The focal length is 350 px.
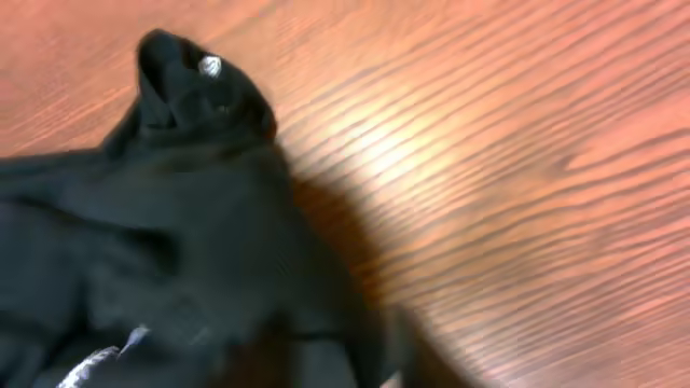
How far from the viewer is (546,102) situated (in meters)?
0.227

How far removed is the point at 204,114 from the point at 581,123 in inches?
10.20

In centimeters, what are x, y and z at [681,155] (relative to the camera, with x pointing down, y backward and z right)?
(-2.2, -21.0, 20.6)

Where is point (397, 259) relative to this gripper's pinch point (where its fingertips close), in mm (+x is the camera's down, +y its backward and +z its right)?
(12, -148, 39)

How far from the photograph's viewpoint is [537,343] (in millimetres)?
223

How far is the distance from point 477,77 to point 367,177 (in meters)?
0.101

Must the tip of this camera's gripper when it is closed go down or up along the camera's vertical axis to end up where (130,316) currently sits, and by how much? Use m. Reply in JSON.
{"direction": "down", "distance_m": 0.051}

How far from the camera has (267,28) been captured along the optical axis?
26.9 centimetres

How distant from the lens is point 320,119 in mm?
258

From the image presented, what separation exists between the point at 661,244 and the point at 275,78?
27.8 centimetres

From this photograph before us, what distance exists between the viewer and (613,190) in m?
0.217

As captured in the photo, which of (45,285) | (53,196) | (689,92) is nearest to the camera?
(689,92)

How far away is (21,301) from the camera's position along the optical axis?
25.9cm

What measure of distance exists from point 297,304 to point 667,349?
0.223m

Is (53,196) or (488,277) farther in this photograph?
(53,196)

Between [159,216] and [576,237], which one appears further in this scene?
[159,216]

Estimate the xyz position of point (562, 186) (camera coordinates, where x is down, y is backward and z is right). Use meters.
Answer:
(-0.003, -0.223, 0.142)

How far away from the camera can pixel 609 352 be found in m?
0.215

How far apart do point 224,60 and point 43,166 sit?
0.186m

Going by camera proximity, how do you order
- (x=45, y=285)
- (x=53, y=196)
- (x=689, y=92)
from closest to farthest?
1. (x=689, y=92)
2. (x=45, y=285)
3. (x=53, y=196)

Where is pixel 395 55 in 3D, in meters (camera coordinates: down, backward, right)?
(-0.098, -0.248, 0.038)

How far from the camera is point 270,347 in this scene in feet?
0.220

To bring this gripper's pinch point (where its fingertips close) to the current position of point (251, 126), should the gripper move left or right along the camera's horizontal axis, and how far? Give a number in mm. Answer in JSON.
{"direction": "left", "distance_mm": 67}

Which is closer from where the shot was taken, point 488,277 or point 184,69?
point 488,277

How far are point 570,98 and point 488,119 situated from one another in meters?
0.052

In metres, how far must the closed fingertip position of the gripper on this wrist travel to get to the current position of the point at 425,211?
0.158

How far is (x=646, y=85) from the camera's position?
216mm
